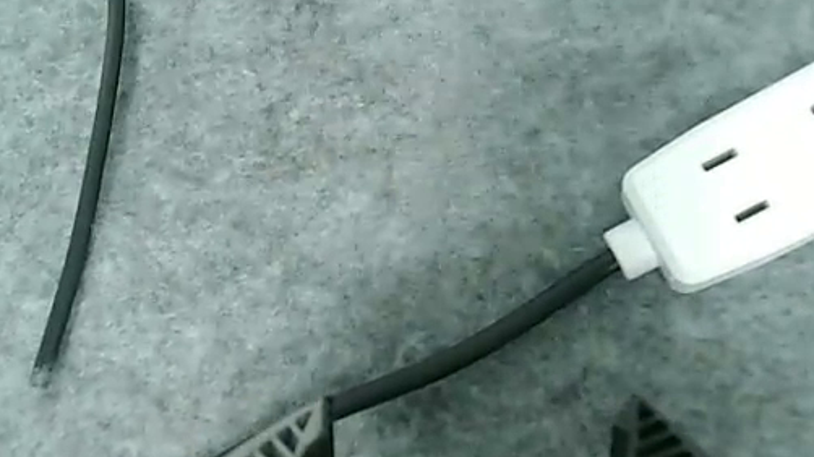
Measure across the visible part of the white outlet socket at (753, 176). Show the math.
True size ~ 2.8 cm
Edge pixels: (720, 114), (792, 248)
Size in the image = sqrt((792 - 720)**2 + (248 - 114)**2) = 152 px
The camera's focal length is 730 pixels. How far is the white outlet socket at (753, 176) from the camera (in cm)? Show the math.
Distance from the camera = focal length * true size / size in the image = 730 * 2.8 / 152 = 13.4 cm
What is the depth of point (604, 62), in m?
0.155
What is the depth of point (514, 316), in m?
0.148
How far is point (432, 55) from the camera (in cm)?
15.9
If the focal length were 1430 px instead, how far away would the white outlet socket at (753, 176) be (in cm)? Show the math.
Distance from the camera = focal length * true size / size in the image = 1430 * 2.8 / 152 = 26.3 cm
